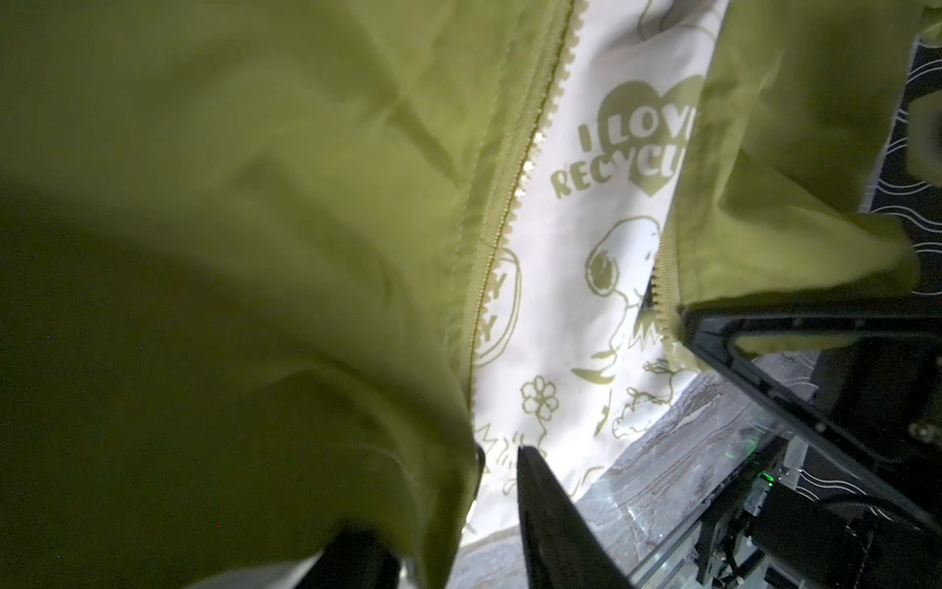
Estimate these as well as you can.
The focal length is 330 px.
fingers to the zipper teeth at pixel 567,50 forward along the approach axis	4 centimetres
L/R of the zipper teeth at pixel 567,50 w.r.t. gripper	Right
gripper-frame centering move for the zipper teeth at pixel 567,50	Right 3 centimetres, up 10 centimetres
